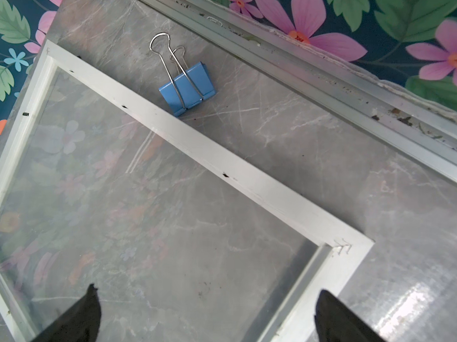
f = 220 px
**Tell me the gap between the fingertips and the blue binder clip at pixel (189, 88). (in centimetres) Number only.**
18.6

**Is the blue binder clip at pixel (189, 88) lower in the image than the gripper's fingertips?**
no

